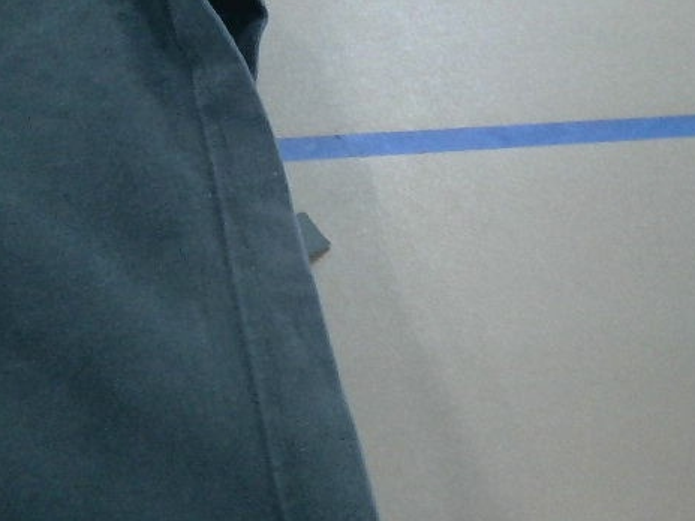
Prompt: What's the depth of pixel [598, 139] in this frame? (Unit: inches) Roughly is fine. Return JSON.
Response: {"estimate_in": 11}

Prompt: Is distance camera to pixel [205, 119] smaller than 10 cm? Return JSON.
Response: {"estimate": false}

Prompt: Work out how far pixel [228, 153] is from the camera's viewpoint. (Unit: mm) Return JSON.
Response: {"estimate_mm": 223}

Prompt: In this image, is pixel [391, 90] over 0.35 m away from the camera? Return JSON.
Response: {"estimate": false}

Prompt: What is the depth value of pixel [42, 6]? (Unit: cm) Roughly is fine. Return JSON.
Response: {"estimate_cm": 25}

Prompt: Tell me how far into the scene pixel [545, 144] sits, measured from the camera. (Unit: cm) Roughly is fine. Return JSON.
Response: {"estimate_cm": 27}

